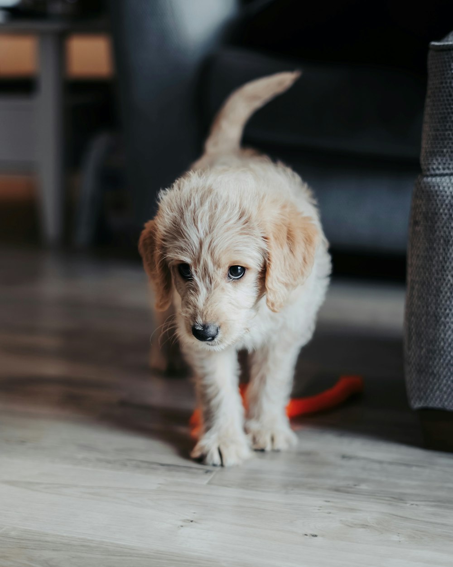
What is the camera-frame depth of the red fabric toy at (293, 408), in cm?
136.4
